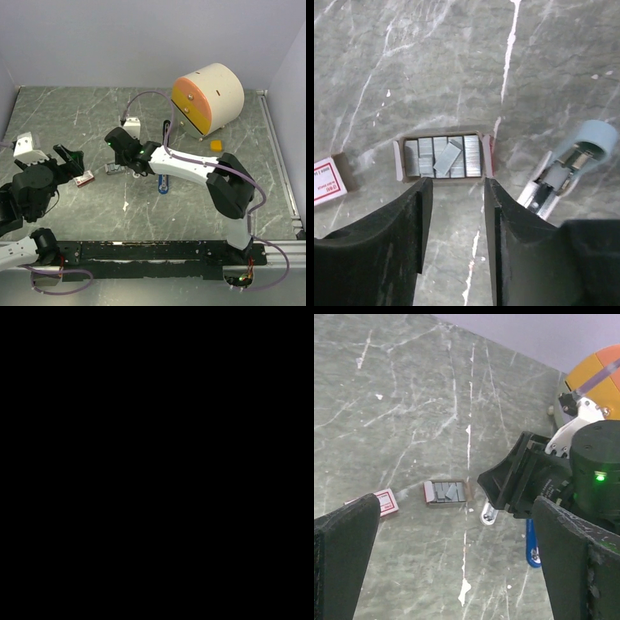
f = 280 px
1. From the wrist camera, does the staples seen at column 443, row 157 show up left or right of the gripper?
Left.
2. Estimate how much forward motion is left before the fingertips draw even with the staples seen at column 443, row 157. A rough figure will do. Don't use digits.
Six centimetres.
